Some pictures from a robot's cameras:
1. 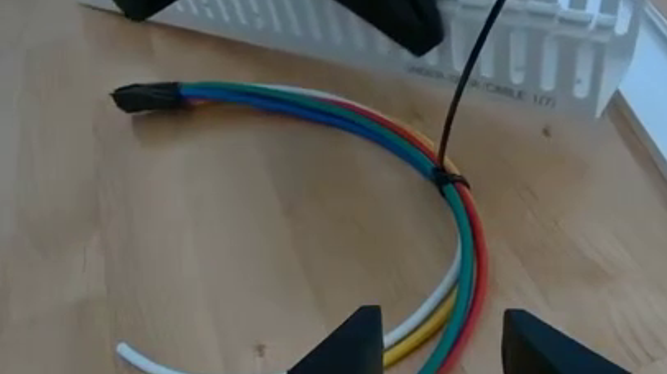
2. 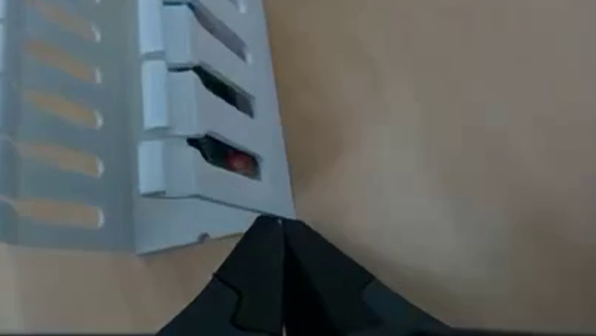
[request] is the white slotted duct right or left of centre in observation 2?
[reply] Left.
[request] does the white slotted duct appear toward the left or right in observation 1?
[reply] Right.
